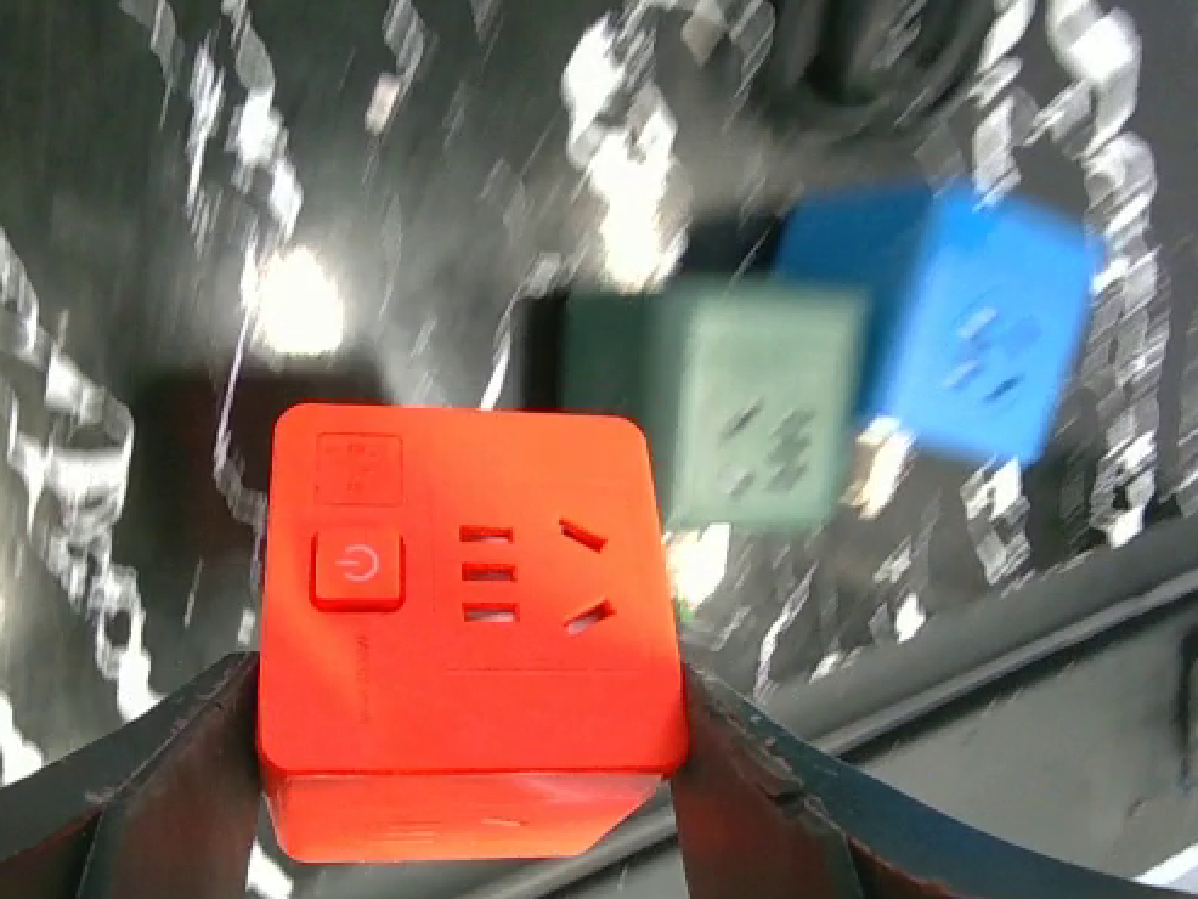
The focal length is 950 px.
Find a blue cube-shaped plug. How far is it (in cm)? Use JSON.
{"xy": [975, 283], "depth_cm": 22.6}
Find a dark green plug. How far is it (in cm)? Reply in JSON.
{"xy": [737, 372], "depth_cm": 21.1}
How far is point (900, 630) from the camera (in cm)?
32.9
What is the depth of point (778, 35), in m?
0.25
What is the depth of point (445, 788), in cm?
12.5
